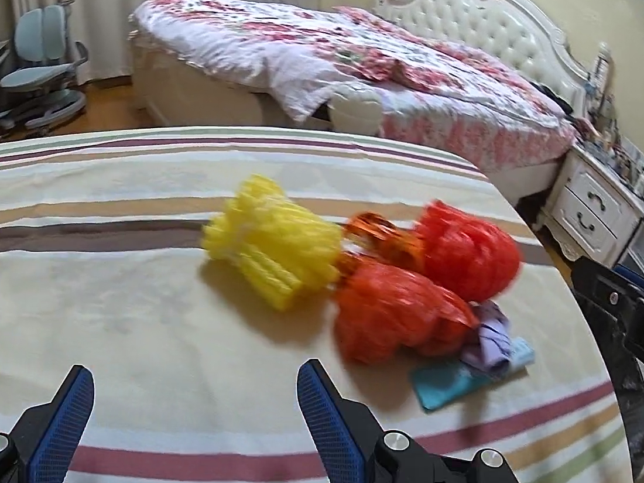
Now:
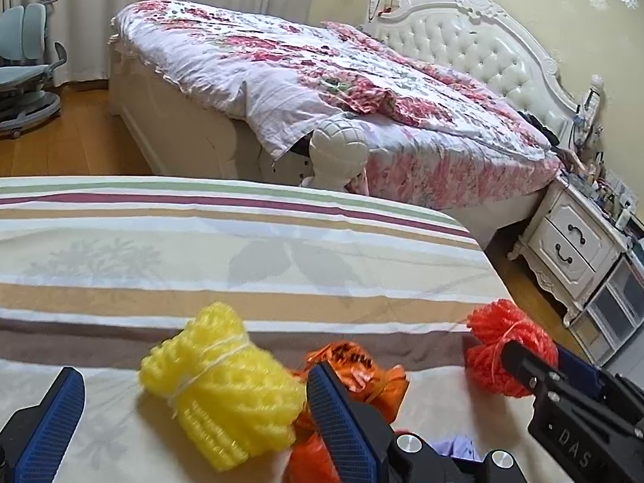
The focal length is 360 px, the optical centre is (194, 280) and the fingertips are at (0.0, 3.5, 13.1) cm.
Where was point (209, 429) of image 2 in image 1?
[265, 264]
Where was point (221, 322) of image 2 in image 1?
[267, 184]
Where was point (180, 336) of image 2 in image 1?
[236, 194]
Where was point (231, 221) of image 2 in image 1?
[266, 153]
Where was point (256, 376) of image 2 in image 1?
[300, 217]
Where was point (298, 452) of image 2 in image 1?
[344, 288]
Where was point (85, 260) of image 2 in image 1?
[144, 182]
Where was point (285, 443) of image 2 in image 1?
[332, 275]
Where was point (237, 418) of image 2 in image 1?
[289, 250]
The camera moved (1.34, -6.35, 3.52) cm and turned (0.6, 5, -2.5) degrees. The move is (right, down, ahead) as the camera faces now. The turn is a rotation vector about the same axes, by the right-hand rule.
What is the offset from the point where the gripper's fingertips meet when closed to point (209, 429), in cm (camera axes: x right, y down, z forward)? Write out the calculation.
Match in image 1: (265, 264)
Lens distortion: small
Without the rotation = (265, 264) rotated by (-0.6, -5, 2.5) degrees = (233, 270)
Shift in y = 270 - 429 = -159 px
Pixels from centre = 270 - 280 = -10 px
Depth = (focal length · move down - pixels from centre · move ahead) / shift = (360 · (-6.35) - (-10) · 3.52) / (-159) = (-2286 - (-35.2)) / (-159) = -2250.8 / (-159) = 14.2 cm
Right of the camera ≈ 0.6 cm
Down from the camera ≈ 6.3 cm
Offset = (right, down, depth) - fingertips = (0.6, 6.3, 14.2) - (0.0, 3.5, 13.1) = (0.6, 2.8, 1.1) cm
Would the fingertips close on that exact spot? no
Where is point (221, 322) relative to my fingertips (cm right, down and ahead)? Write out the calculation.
Match in image 1: (267, 184)
Lens distortion: small
Without the rotation = (267, 184) rotated by (-0.6, -5, 2.5) degrees = (239, 192)
Shift in y = 192 - 322 = -130 px
Pixels from centre = 192 - 280 = -88 px
Depth = (focal length · move down - pixels from centre · move ahead) / shift = (360 · (-6.35) - (-88) · 3.52) / (-130) = (-2286 - (-309.76)) / (-130) = -1976.24 / (-130) = 15.2 cm
Right of the camera = (x - centre x) · depth / focal length = (221 - 194) · 15.2 / 360 = 1.1 cm
Down from the camera = (y - centre y) · depth / focal length = (322 - 280) · 15.2 / 360 = 1.8 cm
Offset = (right, down, depth) - fingertips = (1.1, 1.8, 15.2) - (0.0, 3.5, 13.1) = (1.1, -1.7, 2.1) cm
Would the fingertips close on that exact spot? no
